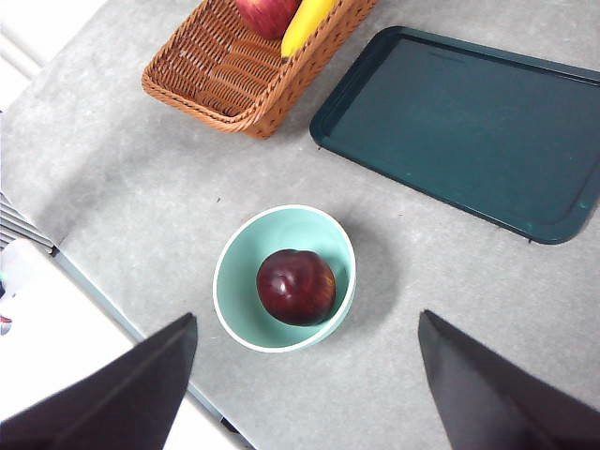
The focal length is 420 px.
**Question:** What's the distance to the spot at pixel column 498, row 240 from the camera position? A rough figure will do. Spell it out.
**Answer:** Thirty-four centimetres.

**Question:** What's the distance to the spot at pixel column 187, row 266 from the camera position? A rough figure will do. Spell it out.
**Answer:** Forty-three centimetres.

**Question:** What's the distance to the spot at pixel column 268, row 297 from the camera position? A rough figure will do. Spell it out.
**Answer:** Thirty-two centimetres.

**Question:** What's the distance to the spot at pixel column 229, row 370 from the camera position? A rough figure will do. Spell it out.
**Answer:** Thirty-seven centimetres.

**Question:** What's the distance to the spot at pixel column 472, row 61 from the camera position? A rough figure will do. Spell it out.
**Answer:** Forty-two centimetres.

